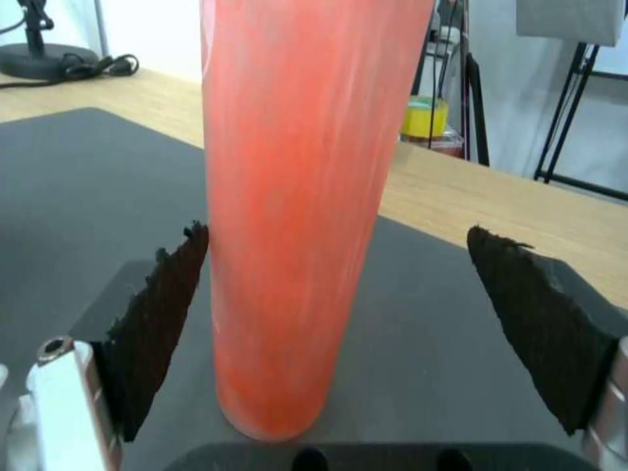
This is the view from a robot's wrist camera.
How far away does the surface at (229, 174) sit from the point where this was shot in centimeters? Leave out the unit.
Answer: 8.8
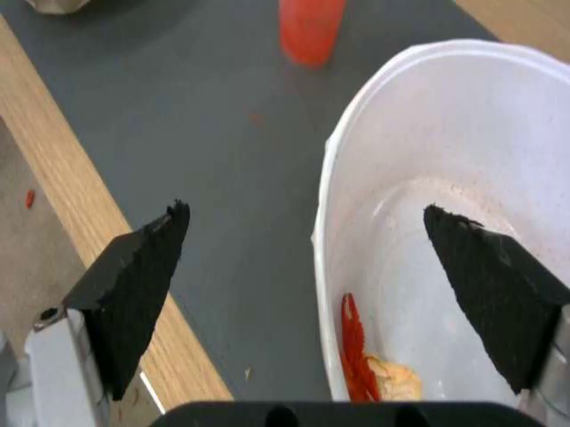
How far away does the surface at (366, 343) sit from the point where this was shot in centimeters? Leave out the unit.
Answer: 20.8
